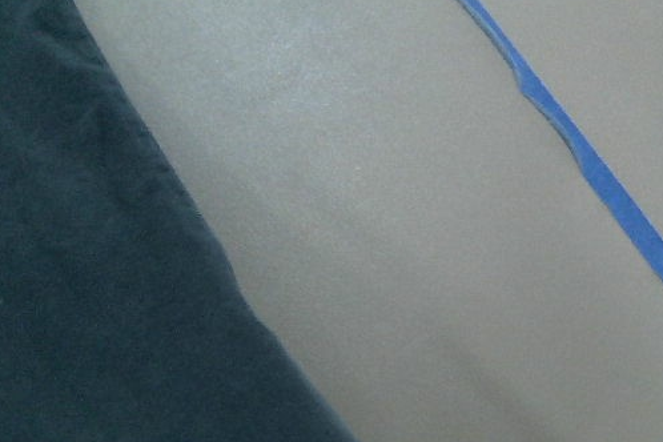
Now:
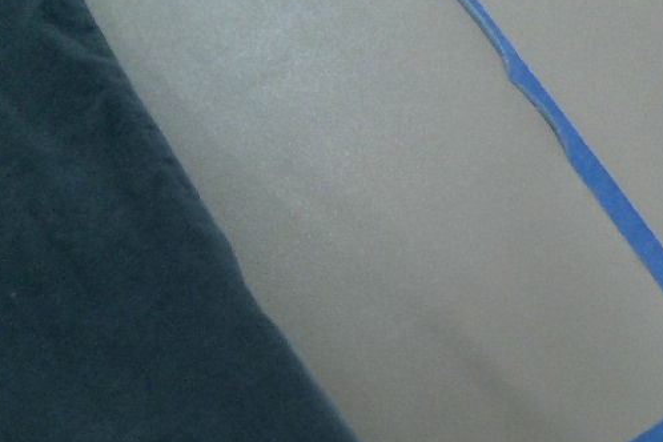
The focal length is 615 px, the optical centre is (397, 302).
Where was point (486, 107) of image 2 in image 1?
[498, 120]
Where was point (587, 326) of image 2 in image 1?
[602, 342]
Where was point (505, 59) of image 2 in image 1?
[516, 72]
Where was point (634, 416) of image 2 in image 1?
[651, 433]
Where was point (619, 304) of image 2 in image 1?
[635, 319]
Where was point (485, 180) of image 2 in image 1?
[497, 194]
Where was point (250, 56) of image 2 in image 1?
[260, 71]
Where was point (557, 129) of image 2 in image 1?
[569, 142]
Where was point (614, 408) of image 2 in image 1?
[631, 425]
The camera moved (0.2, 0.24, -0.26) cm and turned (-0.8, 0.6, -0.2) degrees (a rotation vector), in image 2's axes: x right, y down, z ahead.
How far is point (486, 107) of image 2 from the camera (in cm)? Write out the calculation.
Same point in image 1: (498, 120)
Lens distortion: small
Without the rotation = (498, 120) rotated by (0.8, -0.6, 0.2) degrees = (492, 111)
Shift in x = 492 - 486 = 6 px, too small to triangulate
Estimated depth ≈ 23.8 cm
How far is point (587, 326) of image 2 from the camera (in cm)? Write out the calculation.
Same point in image 1: (602, 342)
Lens distortion: small
Without the rotation = (602, 342) rotated by (0.8, -0.6, 0.2) degrees = (595, 334)
Shift in x = 595 - 587 = 8 px, too small to triangulate
Estimated depth ≈ 21.8 cm
